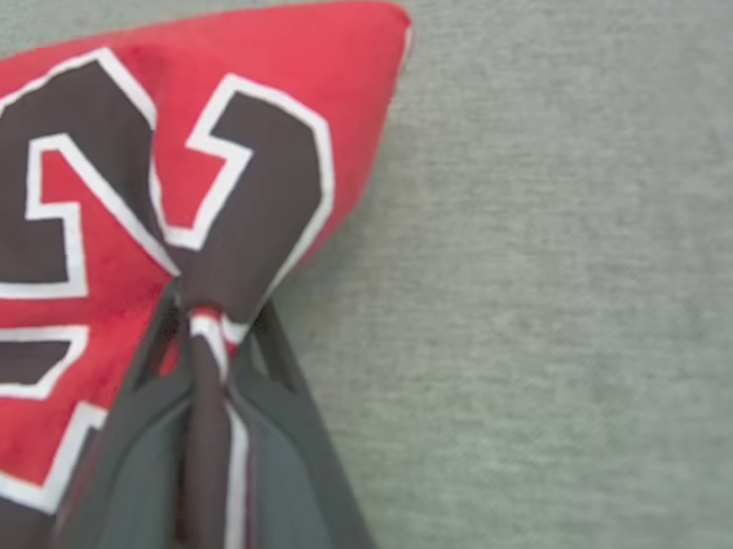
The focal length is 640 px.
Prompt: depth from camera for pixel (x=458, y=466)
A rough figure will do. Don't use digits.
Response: ten centimetres

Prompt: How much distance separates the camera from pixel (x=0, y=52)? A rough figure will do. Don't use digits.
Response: seventeen centimetres

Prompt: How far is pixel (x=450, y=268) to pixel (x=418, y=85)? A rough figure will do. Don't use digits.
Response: five centimetres

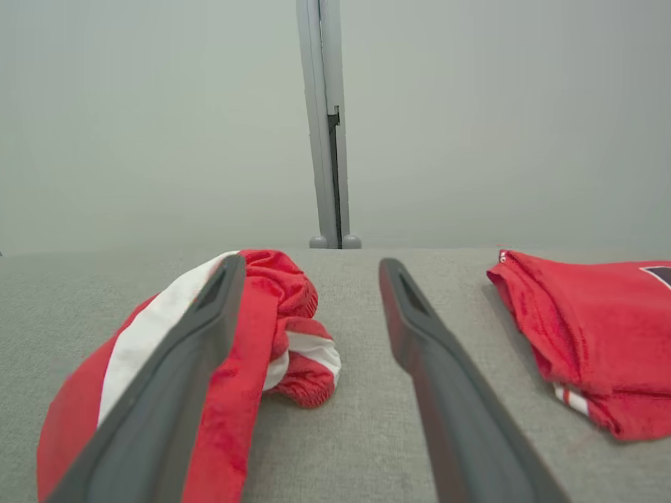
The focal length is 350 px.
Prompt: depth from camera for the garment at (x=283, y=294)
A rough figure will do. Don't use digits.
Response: twenty centimetres

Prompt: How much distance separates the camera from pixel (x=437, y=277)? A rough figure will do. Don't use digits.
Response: thirty-five centimetres

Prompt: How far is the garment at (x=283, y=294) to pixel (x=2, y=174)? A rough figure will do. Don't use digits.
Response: ninety-nine centimetres

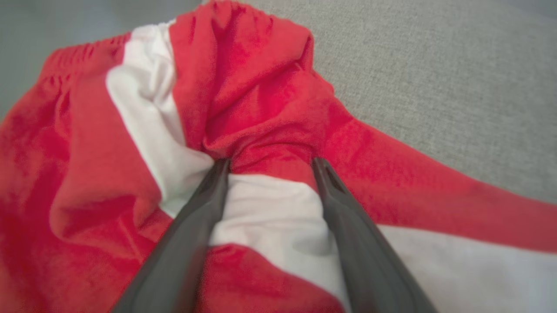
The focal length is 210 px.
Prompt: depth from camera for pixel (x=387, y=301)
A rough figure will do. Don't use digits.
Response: five centimetres

